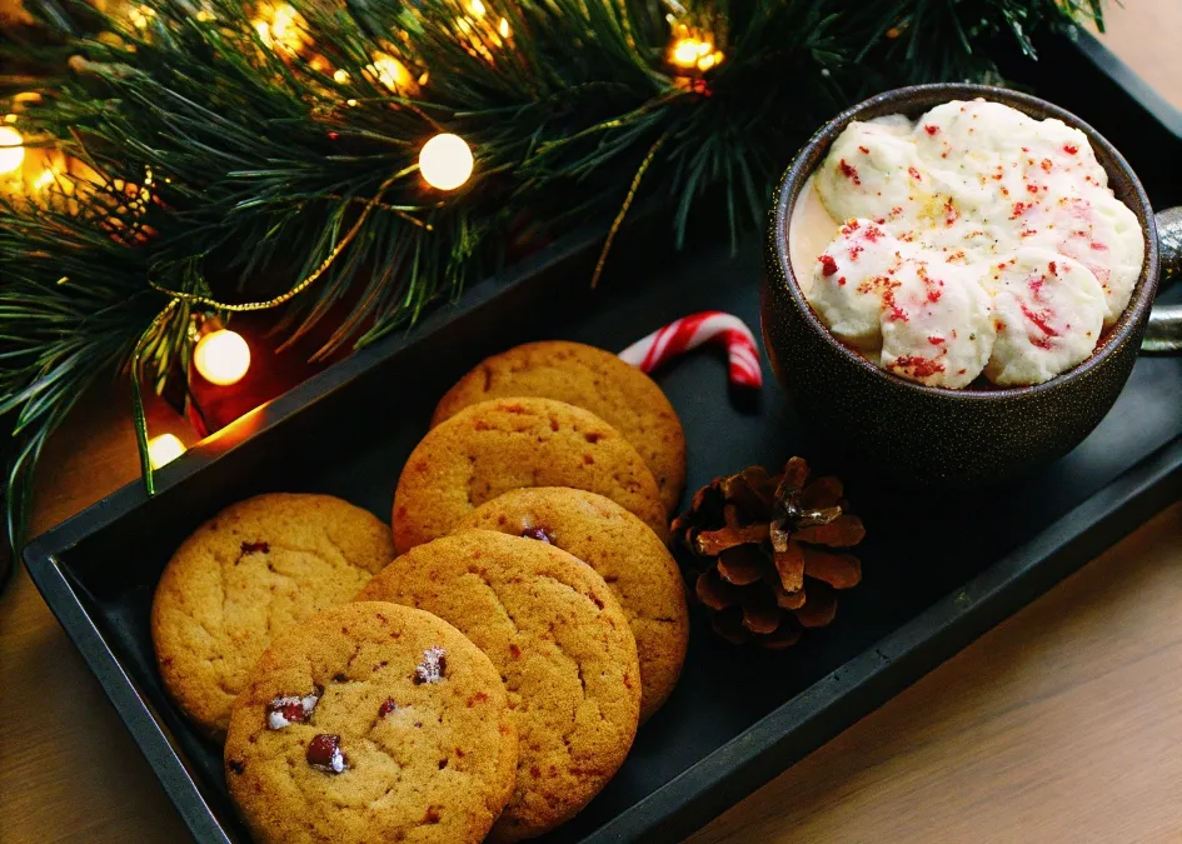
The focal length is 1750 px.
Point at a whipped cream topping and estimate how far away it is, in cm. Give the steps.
Position in the image: (964, 245)
Endpoints: (789, 225), (1140, 265)
Size in the image = sqrt((1140 - 789)**2 + (265 - 225)**2) = 353 px
True size ~ 8.2 cm
Distance from the camera = focal length * true size / size in the image = 1750 * 8.2 / 353 = 40.7 cm
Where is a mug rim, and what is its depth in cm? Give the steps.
Position in the image: (1006, 98)
Endpoints: (784, 176), (1156, 289)
Size in the image = sqrt((1156 - 784)**2 + (289 - 176)**2) = 389 px
True size ~ 9.3 cm
Distance from the camera = focal length * true size / size in the image = 1750 * 9.3 / 389 = 41.8 cm
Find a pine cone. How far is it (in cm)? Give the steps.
Position in the image: (771, 553)
Endpoints: (736, 643), (806, 463)
Size in the image = sqrt((806 - 736)**2 + (643 - 463)**2) = 193 px
True size ~ 4.8 cm
Distance from the camera = focal length * true size / size in the image = 1750 * 4.8 / 193 = 43.5 cm
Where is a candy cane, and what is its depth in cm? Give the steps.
Position in the image: (694, 339)
Endpoints: (619, 353), (757, 348)
Size in the image = sqrt((757 - 619)**2 + (353 - 348)**2) = 138 px
True size ~ 3.8 cm
Distance from the camera = focal length * true size / size in the image = 1750 * 3.8 / 138 = 48.2 cm
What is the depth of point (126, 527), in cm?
43.9
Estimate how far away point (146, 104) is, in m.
0.453
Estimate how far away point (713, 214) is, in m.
0.494
